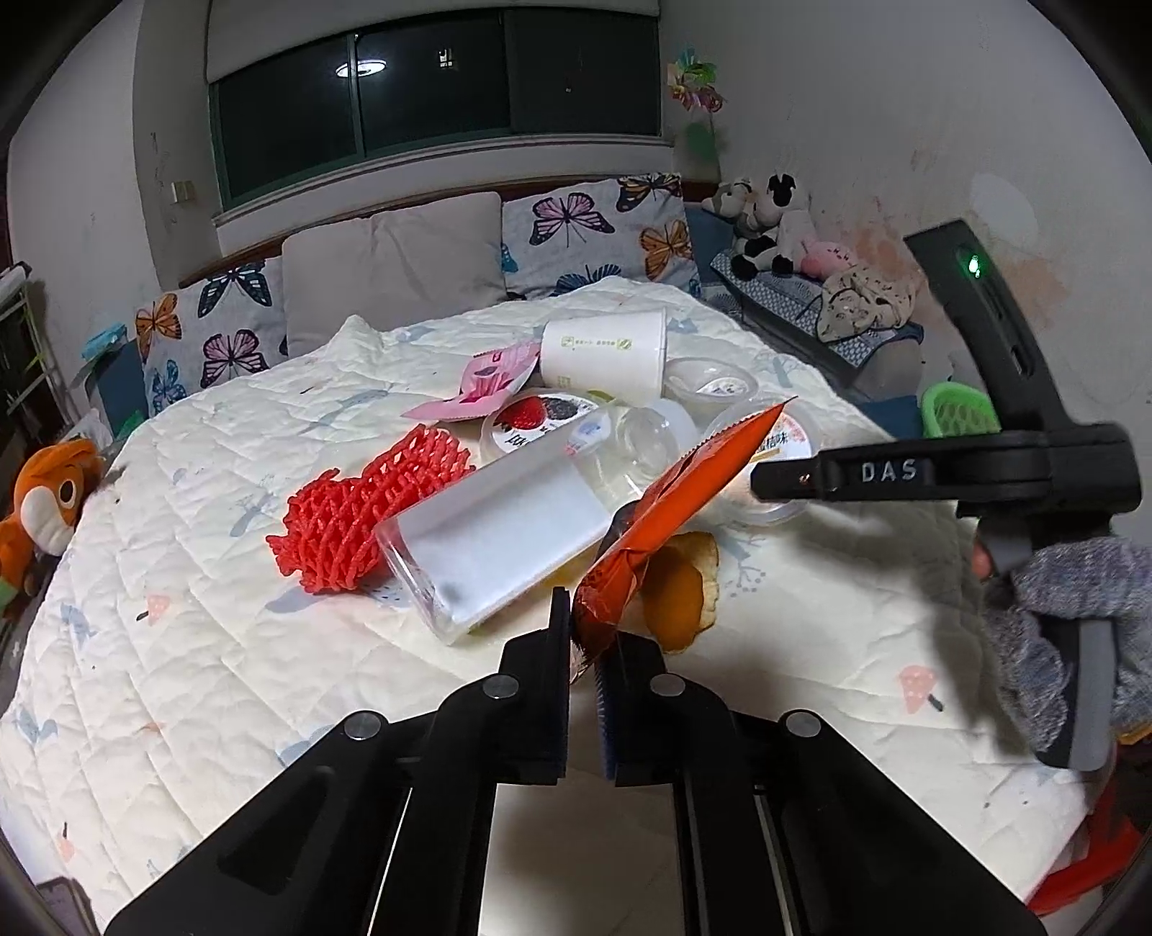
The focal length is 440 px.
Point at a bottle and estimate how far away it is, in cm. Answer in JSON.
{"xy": [466, 551], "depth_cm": 16.4}
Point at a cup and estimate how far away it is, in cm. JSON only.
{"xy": [613, 356], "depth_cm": 27.8}
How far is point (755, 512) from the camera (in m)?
0.221
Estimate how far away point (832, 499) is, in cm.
13.5
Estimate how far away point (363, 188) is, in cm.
133.6
